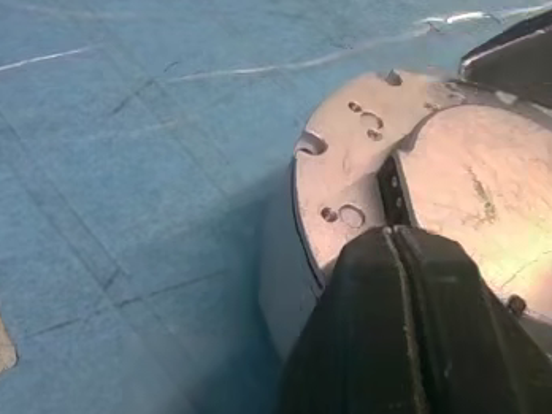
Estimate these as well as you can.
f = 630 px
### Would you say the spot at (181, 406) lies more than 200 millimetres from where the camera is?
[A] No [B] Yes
A

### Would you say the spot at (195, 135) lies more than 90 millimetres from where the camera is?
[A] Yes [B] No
A

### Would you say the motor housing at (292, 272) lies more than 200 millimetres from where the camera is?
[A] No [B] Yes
A

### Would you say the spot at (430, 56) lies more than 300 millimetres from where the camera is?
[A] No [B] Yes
A

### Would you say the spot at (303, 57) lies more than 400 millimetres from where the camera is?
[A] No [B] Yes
A

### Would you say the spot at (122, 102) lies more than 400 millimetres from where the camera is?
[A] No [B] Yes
A

